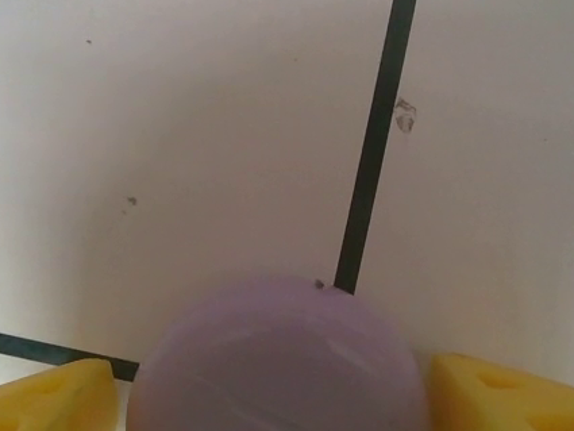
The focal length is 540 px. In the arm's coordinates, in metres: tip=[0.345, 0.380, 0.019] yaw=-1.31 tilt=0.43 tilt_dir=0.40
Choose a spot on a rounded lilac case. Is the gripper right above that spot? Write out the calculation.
Rounded lilac case: pixel (278, 399)
Where the gripper would land: (269, 384)
Error right in the image ~ 0.003 m
Error up in the image ~ 0.003 m
Image right, in the arm's axes = (cos(yaw), sin(yaw)) = (cos(-1.31), sin(-1.31)) = (0.258, -0.966)
Image up, in the arm's axes = (-sin(yaw), cos(yaw)) = (0.966, 0.258)
Move = error right * image right + error up * image up = 0.003 * (0.258, -0.966) + 0.003 * (0.966, 0.258) = (0.004, -0.002) m
Goal = tip + move = (0.345, 0.380) + (0.004, -0.002) = (0.349, 0.378) m
Length of the move = sqrt(0.004**2 + (-0.002)**2) = 0.004 m
Lined up (within 0.02 m)? 0.004 < 0.02, so yes
